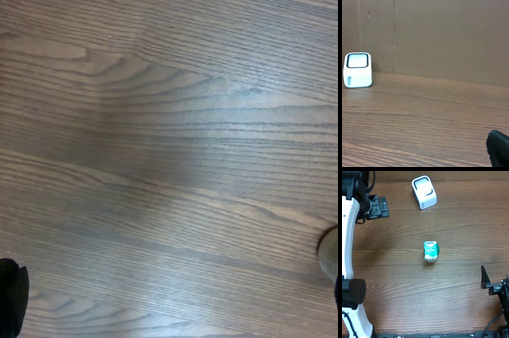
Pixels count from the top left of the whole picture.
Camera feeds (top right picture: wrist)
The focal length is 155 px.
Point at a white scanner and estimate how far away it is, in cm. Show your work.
Position in the image: (358, 69)
Edges: (343, 70), (371, 69)
Size in the image = √((371 - 343)² + (70 - 69)²) = 28 px
True size ≈ 9.0 cm
Distance = focal length · true size / size in the image = 155 · 9.0 / 28 = 49.8 cm
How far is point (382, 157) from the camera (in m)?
0.288
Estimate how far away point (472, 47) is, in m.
0.561
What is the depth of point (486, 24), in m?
0.522
